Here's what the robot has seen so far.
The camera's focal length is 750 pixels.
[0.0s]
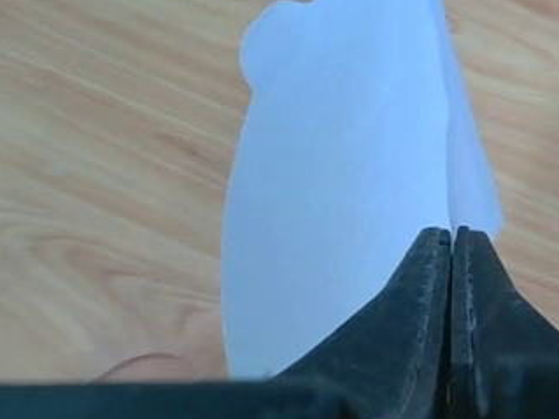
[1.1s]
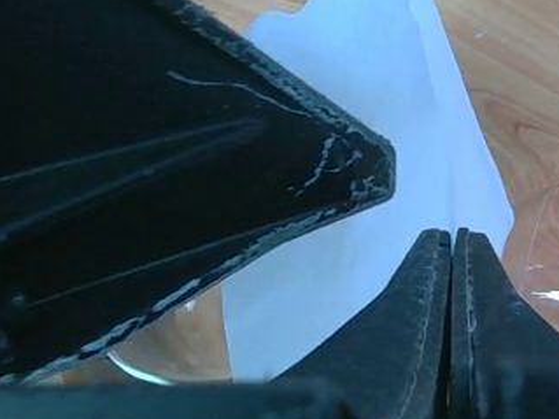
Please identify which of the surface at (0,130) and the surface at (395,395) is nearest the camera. The surface at (395,395).
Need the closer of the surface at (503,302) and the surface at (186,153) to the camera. The surface at (503,302).
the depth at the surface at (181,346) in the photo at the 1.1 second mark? Around 16.0 in.
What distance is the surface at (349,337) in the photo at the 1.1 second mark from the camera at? Around 3.6 in.
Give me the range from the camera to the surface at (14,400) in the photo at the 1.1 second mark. Around 1.5 in.
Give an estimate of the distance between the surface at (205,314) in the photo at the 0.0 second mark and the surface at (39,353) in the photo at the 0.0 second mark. Around 2.9 in.
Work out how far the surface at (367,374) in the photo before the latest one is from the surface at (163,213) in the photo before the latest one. Around 11.9 in.
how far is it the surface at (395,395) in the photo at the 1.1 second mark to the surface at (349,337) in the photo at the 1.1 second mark Around 0.8 in.
